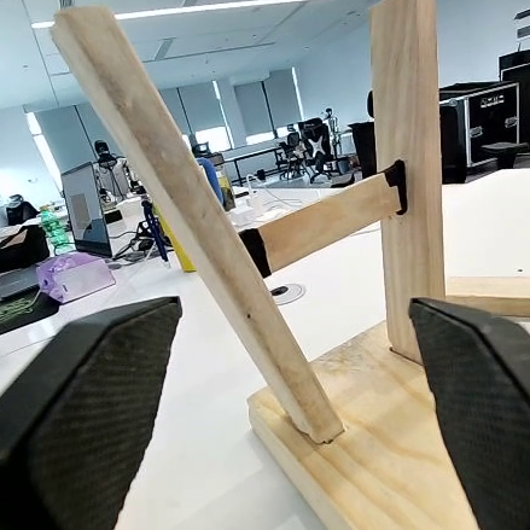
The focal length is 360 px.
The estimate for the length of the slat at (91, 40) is 20.7 cm.
